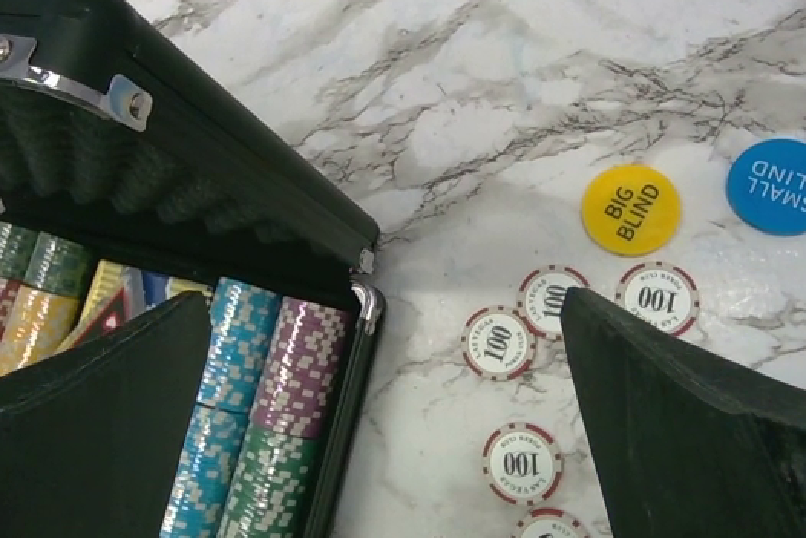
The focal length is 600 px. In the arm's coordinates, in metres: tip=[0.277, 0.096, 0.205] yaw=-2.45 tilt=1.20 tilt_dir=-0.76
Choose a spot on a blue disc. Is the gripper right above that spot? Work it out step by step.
Blue disc: at (783, 184)
Going straight down, the gripper lands at: (506, 365)
Offset right in the picture ≈ 0.146 m
Offset up in the picture ≈ 0.083 m
Picture right, in the arm's axes = (cos(yaw), sin(yaw)) = (cos(-2.45), sin(-2.45)) = (-0.770, -0.638)
Picture up, in the arm's axes = (-sin(yaw), cos(yaw)) = (0.638, -0.770)
Move = offset right · picture right + offset up · picture up = 0.146 · (-0.770, -0.638) + 0.083 · (0.638, -0.770) = (-0.059, -0.157) m
Target = tip + move = (0.277, 0.096) + (-0.059, -0.157) = (0.218, -0.061) m
Distance to move = √((-0.059)² + (-0.157)²) = 0.168 m
Lined up (within 0.02 m)? 0.168 ≥ 0.02, so no
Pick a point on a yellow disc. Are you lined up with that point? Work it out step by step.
Yellow disc: at (630, 206)
Going straight down, the gripper lands at: (506, 365)
Offset right in the picture ≈ 0.072 m
Offset up in the picture ≈ 0.081 m
Picture right, in the arm's axes = (cos(yaw), sin(yaw)) = (cos(-2.45), sin(-2.45)) = (-0.770, -0.638)
Picture up, in the arm's axes = (-sin(yaw), cos(yaw)) = (0.638, -0.770)
Move = offset right · picture right + offset up · picture up = 0.072 · (-0.770, -0.638) + 0.081 · (0.638, -0.770) = (-0.004, -0.108) m
Target = tip + move = (0.277, 0.096) + (-0.004, -0.108) = (0.273, -0.012) m
Distance to move = √((-0.004)² + (-0.108)²) = 0.108 m
Lined up (within 0.02 m)? 0.108 ≥ 0.02, so no
